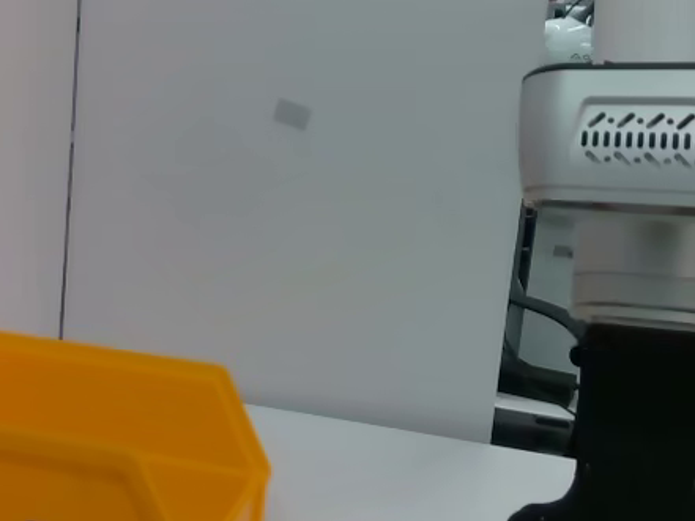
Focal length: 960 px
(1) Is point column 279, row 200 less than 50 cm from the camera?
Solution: No
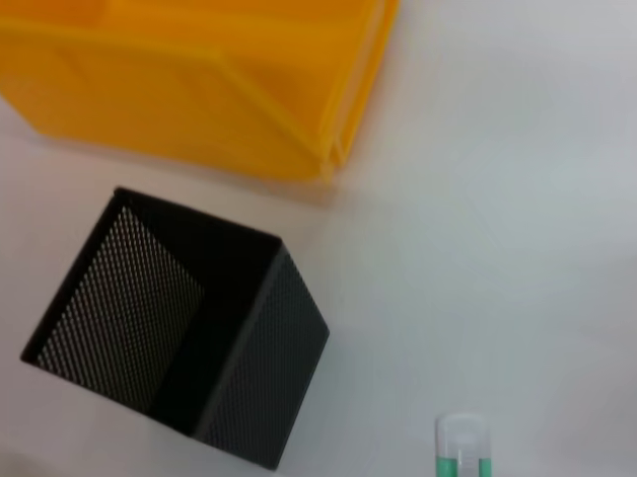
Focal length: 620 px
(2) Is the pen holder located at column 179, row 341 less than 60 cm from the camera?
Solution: Yes
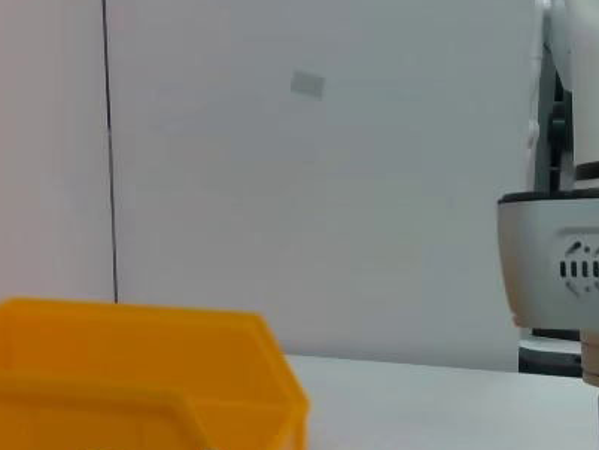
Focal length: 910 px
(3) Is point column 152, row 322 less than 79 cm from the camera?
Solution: Yes
